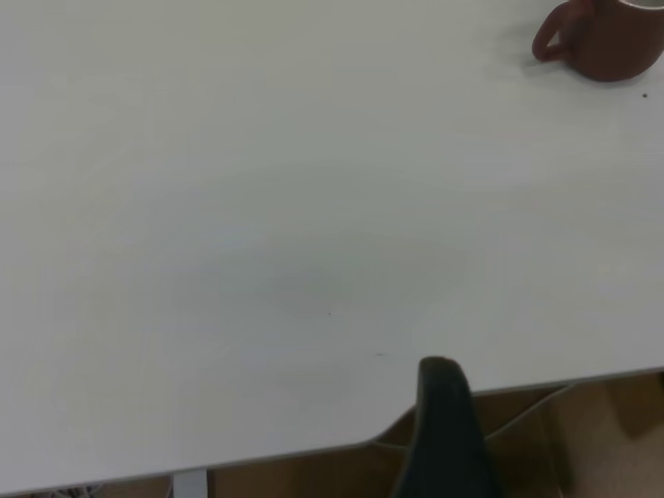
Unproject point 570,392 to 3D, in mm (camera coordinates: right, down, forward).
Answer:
(406, 239, 1126)

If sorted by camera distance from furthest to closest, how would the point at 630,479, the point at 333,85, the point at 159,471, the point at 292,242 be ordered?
the point at 630,479 → the point at 333,85 → the point at 292,242 → the point at 159,471

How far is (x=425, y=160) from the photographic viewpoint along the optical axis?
0.54 m

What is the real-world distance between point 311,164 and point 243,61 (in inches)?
5.10

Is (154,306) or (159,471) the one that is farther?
(154,306)

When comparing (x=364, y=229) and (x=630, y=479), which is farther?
(x=630, y=479)

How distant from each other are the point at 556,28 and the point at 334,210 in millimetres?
241

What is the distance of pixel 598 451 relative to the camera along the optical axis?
1.08 m

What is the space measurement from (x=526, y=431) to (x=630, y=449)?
17.3cm

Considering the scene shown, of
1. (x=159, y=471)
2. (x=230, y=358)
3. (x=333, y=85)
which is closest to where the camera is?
(x=159, y=471)

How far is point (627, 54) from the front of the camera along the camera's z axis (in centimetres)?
54.9

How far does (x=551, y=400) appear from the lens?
1.12m

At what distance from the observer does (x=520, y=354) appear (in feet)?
1.55

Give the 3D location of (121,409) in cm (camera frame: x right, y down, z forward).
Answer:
(-15.4, 10.8, 45.4)

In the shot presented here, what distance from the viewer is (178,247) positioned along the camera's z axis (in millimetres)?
508

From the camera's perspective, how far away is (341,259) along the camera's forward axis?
0.50 meters

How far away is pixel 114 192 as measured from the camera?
52.9cm

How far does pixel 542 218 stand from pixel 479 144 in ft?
0.28

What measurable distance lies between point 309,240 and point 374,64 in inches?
7.49

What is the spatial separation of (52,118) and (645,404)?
3.383 feet

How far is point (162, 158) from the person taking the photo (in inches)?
21.41

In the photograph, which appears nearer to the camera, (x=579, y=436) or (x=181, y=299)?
(x=181, y=299)

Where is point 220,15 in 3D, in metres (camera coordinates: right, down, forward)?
(-0.114, -0.232, 0.613)
